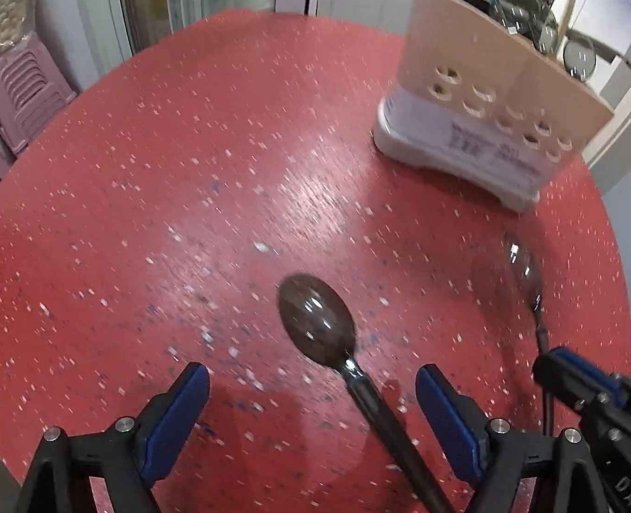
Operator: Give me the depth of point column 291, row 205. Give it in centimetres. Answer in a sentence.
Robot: In this image, the depth of point column 291, row 205 is roughly 16.5 centimetres.
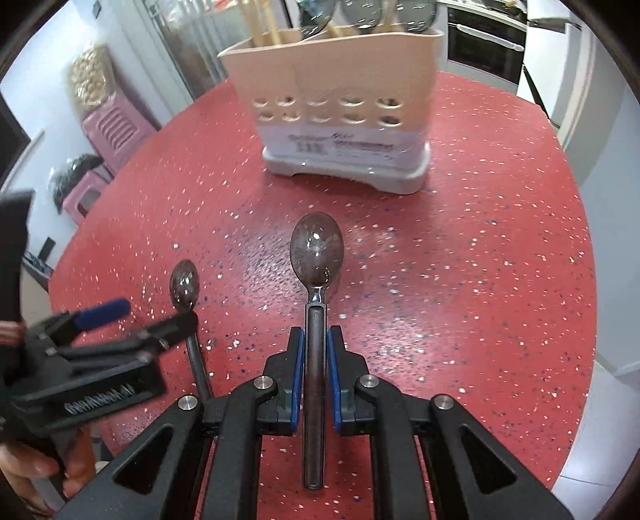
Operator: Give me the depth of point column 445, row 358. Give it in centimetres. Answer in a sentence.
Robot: In this image, the depth of point column 445, row 358 is roughly 13.1 centimetres.
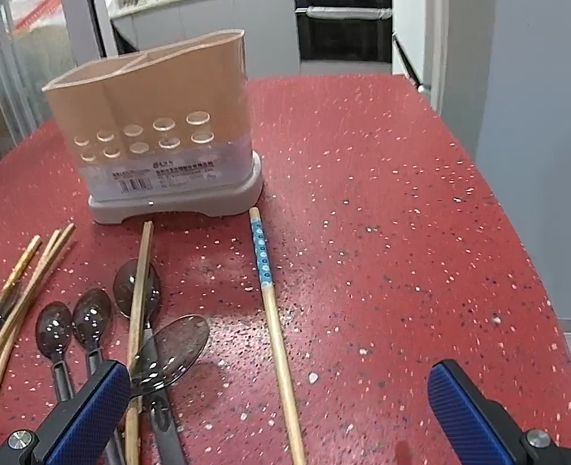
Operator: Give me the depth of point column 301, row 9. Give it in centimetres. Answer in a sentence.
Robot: In this image, the depth of point column 301, row 9 is roughly 164.4 centimetres.
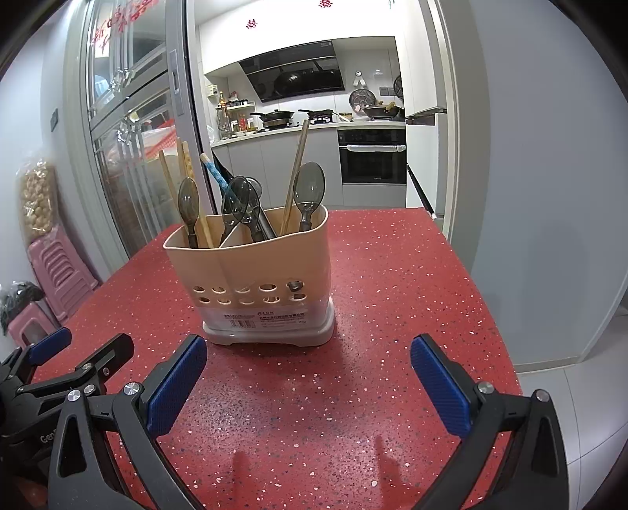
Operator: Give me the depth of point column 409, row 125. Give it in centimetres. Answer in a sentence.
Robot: In this image, the depth of point column 409, row 125 is roughly 94.8 centimetres.
